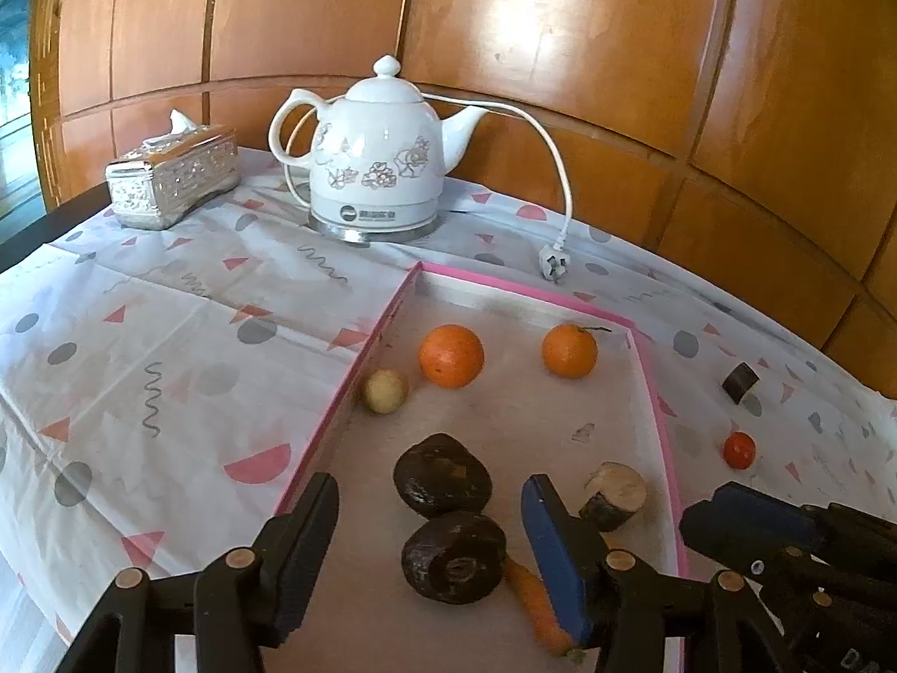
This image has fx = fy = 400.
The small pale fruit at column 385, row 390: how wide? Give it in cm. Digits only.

2.7

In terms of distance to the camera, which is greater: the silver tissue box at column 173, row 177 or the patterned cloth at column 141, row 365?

silver tissue box

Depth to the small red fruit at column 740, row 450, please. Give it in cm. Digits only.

23.7

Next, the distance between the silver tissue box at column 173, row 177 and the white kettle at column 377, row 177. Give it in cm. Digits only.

26.9

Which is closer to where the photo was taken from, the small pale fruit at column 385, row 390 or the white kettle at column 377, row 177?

small pale fruit

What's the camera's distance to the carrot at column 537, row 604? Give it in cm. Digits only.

14.8

